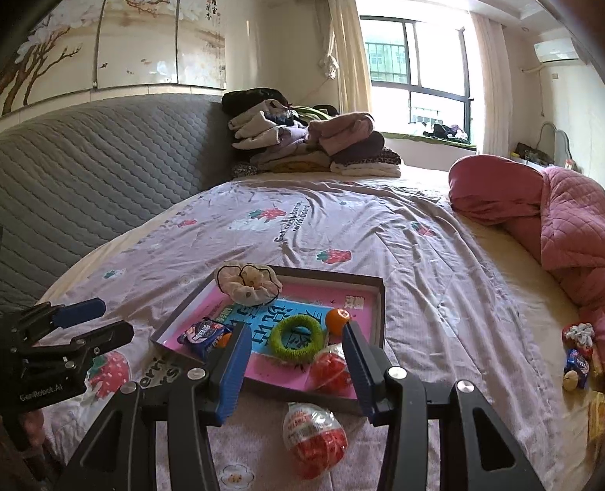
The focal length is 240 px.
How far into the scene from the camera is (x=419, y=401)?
0.057 metres

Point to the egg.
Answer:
[315, 439]

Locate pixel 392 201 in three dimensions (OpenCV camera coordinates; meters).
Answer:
(0.301, -0.153, 0.758)

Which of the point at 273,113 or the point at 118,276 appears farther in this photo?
the point at 273,113

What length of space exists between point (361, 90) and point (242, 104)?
1.497 metres

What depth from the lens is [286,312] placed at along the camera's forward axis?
357 mm

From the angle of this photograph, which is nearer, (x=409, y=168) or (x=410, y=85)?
(x=409, y=168)

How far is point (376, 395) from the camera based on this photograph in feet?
0.217

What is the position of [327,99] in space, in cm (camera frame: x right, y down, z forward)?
(29.4, -169.1, 236.0)

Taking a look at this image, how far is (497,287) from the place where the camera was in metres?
0.354

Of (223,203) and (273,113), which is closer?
(223,203)

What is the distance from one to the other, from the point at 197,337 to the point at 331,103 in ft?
9.115

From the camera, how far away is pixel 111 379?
217 mm

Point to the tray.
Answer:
(381, 317)

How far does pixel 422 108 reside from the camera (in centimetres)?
265.4

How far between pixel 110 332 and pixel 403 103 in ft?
11.948

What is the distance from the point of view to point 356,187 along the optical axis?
2.903ft

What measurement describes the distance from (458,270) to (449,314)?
14.8 cm

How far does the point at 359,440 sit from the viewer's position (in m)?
0.172
